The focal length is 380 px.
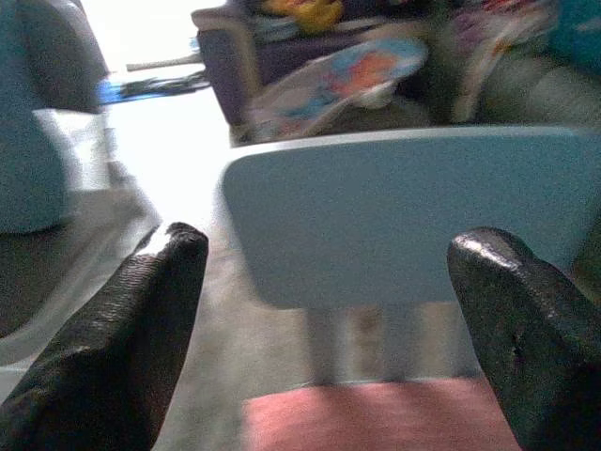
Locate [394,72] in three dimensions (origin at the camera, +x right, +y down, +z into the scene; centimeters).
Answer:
(29.9, -51.0, 126.9)

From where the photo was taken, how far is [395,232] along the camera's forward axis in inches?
14.76

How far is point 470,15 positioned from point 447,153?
112.2 cm

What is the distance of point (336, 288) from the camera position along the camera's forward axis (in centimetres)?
41.4

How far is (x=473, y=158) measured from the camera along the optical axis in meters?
0.335

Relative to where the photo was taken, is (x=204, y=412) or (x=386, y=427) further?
(x=204, y=412)

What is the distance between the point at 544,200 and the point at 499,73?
33.78 inches

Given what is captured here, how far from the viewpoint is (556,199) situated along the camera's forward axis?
0.356m

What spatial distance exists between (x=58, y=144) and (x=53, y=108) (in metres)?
0.055

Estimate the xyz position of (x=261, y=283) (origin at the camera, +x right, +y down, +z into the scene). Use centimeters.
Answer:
(-4.6, 6.1, 40.9)

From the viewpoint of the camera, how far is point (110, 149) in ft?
2.017

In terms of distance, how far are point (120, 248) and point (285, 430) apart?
1.331 feet

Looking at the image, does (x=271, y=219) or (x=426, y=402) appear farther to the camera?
(x=426, y=402)

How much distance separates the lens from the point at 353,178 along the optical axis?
346mm

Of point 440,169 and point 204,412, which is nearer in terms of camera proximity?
point 440,169

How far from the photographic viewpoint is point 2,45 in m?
0.546

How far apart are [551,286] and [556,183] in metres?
0.337

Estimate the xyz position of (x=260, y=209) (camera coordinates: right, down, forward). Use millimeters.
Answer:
(-42, -15, 362)

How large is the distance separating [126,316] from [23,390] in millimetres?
16

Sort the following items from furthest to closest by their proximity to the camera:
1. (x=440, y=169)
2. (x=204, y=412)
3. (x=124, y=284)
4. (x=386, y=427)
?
(x=204, y=412)
(x=386, y=427)
(x=440, y=169)
(x=124, y=284)

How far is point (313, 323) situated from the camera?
44.6cm

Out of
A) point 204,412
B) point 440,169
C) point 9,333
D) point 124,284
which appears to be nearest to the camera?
point 124,284

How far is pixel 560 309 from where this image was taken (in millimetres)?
64
